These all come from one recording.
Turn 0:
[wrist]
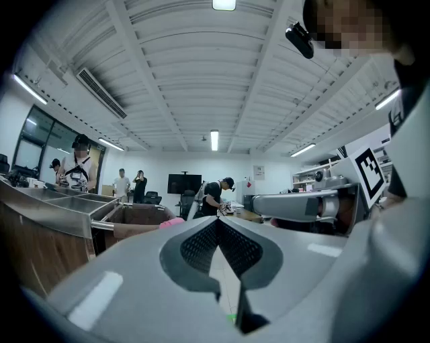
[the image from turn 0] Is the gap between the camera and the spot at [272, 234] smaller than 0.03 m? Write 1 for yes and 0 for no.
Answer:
0
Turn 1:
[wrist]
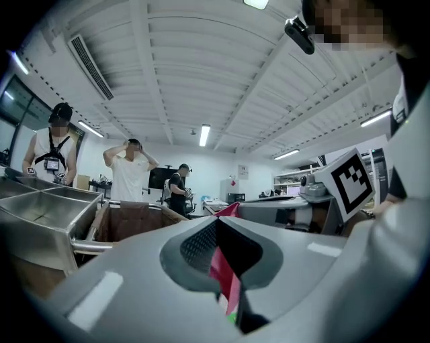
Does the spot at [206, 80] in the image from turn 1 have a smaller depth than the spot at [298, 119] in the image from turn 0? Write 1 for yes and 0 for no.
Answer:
1
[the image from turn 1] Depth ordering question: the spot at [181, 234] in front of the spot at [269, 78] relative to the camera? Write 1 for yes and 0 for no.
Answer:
1
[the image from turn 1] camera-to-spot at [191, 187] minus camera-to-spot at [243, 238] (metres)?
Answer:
3.34
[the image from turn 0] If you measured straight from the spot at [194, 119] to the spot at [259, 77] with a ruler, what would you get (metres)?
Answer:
1.71
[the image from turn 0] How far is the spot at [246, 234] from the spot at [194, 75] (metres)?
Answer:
2.12
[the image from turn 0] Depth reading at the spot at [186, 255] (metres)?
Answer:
0.06
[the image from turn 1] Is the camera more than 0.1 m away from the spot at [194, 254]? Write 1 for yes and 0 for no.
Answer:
0
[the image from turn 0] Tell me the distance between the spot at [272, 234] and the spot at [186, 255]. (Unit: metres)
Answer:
0.07
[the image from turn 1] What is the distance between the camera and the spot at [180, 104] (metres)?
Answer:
2.03
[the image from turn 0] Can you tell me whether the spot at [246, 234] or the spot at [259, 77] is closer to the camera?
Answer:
spot at [246, 234]
